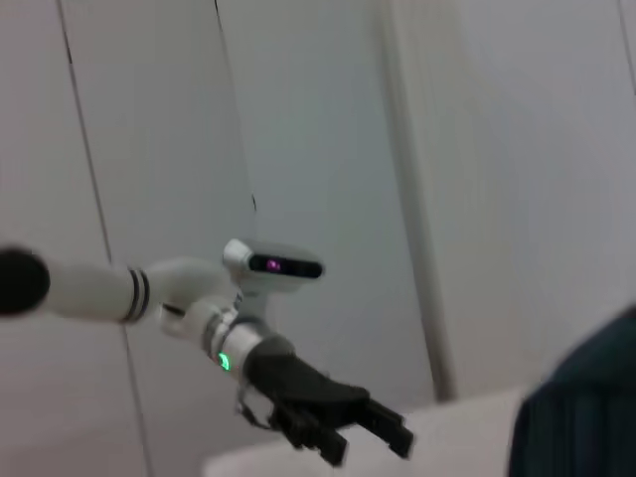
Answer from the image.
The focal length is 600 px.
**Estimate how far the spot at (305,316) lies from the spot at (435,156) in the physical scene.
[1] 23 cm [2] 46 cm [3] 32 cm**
2

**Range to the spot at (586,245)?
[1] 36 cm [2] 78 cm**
2

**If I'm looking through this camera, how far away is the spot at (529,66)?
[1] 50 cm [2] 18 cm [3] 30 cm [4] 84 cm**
4

